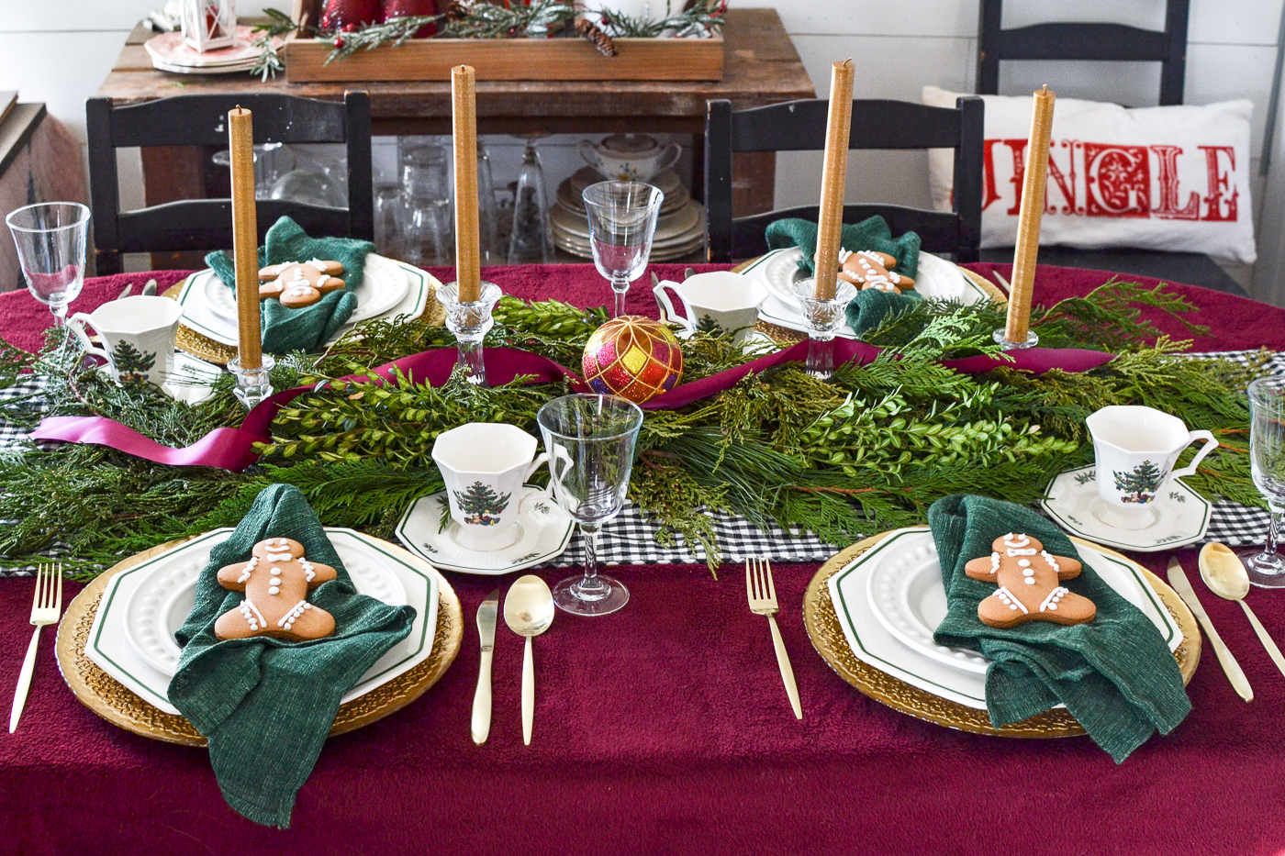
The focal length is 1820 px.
[request] Please work out how wide the gold taper candle at 246,236 is. Measure in meters.
[reply] approximately 0.02 meters
[request] Which is greater in size, the white dinner plate at 195,558 or the gold taper candle at 246,236?
[reply] the white dinner plate
[request] Estimate how far from the lens the gold taper candle at 246,236 is. Measure in meters.
[reply] approximately 1.63 meters
[request] Which object lies further away from the lens, the burgundy satin ribbon or the white dinner plate at 195,558?
[reply] the burgundy satin ribbon
